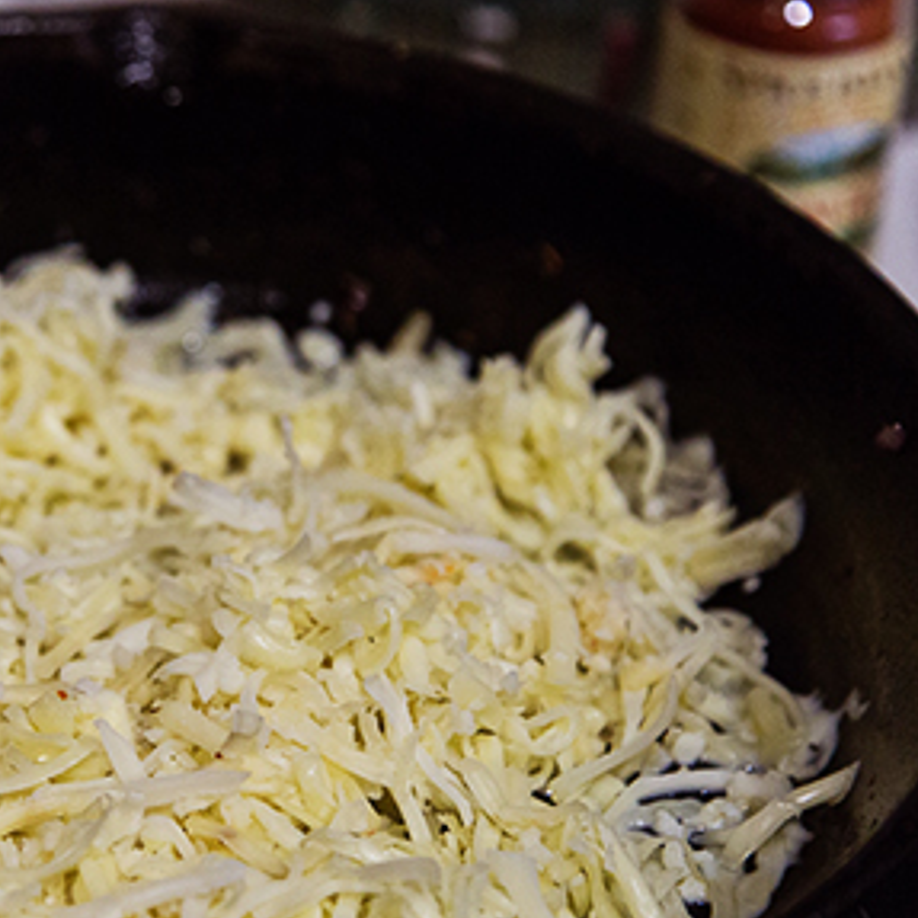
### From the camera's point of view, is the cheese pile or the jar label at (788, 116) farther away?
jar label

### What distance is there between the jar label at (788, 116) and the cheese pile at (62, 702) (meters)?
0.189

